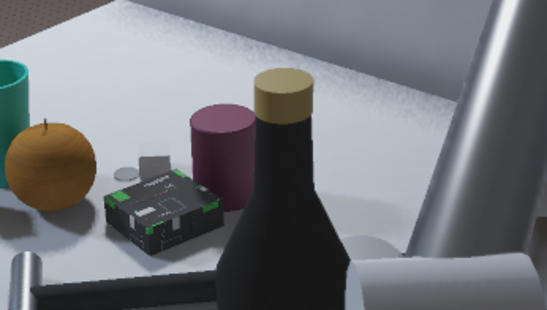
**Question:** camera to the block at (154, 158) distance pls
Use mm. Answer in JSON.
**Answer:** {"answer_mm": 1120}

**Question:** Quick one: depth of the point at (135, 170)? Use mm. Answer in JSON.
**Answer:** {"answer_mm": 1142}

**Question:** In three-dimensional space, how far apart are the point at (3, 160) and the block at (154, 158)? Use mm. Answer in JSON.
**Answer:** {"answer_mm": 141}

